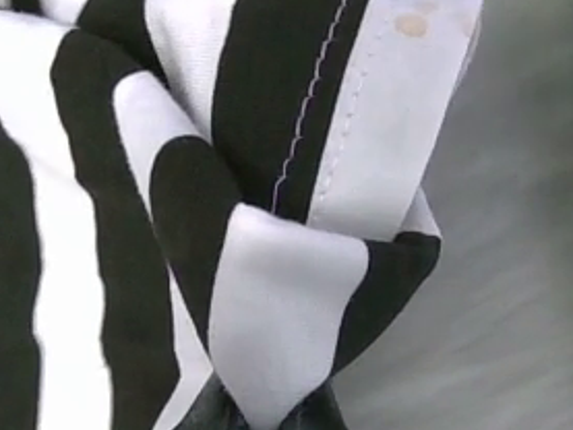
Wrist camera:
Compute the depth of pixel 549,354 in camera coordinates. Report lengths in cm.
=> around 25.4 cm
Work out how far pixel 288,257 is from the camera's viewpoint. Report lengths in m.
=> around 0.125 m
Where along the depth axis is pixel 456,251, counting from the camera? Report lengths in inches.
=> around 9.6 in
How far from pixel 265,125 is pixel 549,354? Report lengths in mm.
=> around 155 mm
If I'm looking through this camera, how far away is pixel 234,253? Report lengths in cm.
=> around 12.8 cm
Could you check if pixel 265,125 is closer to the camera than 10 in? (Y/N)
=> Y
